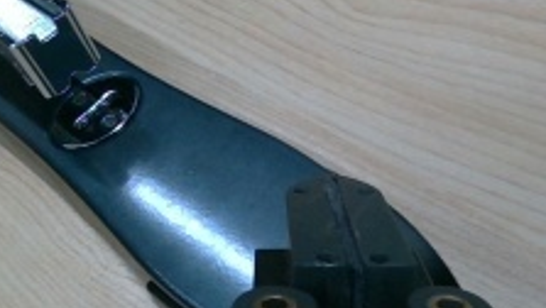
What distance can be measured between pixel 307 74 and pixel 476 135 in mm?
55

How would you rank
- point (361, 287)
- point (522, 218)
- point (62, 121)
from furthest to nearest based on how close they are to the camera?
point (62, 121) → point (522, 218) → point (361, 287)

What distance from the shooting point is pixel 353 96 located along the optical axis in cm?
16.2

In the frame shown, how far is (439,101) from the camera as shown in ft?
0.512

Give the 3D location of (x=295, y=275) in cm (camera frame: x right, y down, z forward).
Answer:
(0.3, 1.7, 7.4)

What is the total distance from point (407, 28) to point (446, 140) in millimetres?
47

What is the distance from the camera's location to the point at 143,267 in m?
0.128

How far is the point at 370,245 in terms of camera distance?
0.255 feet

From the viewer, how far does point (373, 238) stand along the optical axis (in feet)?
0.261

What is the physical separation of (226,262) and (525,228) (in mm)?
76

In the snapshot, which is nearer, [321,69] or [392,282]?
[392,282]

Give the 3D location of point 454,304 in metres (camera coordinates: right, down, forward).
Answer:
(0.024, 0.020, 0.069)

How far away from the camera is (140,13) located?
203 mm

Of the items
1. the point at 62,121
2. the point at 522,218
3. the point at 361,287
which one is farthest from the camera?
the point at 62,121

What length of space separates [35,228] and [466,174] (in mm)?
120

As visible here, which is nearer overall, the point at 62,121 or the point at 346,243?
the point at 346,243

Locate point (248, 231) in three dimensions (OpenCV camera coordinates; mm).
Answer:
(-5, 16, 107)

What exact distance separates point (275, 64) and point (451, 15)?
60 mm

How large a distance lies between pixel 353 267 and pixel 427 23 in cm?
12.4

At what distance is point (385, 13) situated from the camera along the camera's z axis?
0.182 m

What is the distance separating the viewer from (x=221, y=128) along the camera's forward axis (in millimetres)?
144

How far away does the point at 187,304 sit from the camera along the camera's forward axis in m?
0.103

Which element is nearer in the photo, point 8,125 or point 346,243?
point 346,243
